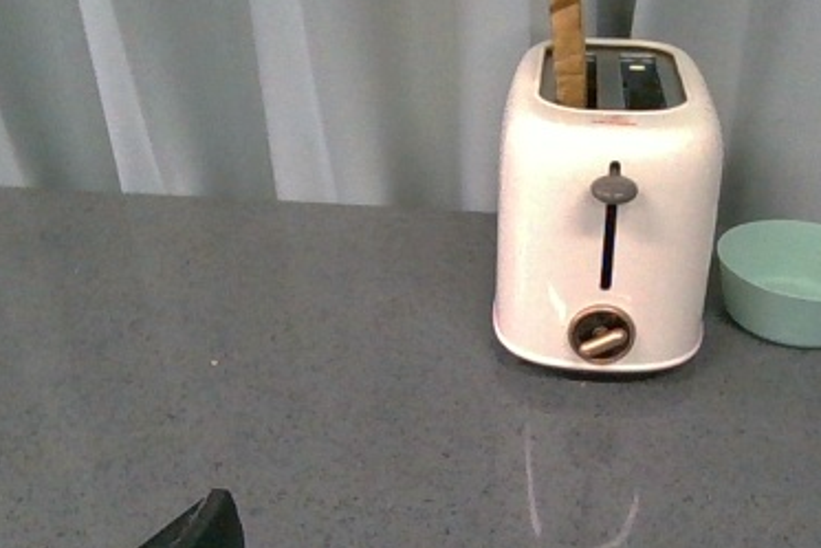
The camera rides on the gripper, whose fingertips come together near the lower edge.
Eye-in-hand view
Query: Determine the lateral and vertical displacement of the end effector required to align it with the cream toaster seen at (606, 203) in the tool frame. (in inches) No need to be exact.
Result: Move the gripper 2 in to the right and 4 in down.
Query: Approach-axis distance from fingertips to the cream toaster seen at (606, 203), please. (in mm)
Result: Approximately 366 mm.
